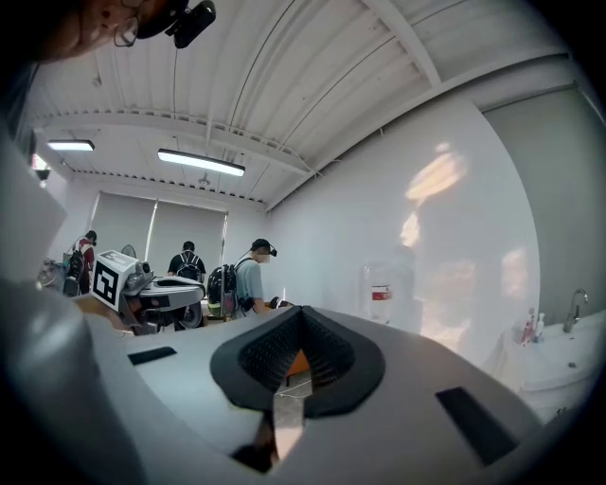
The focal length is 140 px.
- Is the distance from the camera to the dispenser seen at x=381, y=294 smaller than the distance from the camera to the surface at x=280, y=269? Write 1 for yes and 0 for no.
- 1
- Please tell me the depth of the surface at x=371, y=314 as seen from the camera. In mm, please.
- About 849 millimeters.
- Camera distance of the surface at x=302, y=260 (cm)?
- About 209.6 centimeters.
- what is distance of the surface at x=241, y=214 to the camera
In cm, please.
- About 311.2 centimeters.
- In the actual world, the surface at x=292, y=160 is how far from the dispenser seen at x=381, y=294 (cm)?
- About 185.1 centimeters.
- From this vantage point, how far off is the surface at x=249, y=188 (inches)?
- About 104.4 inches.
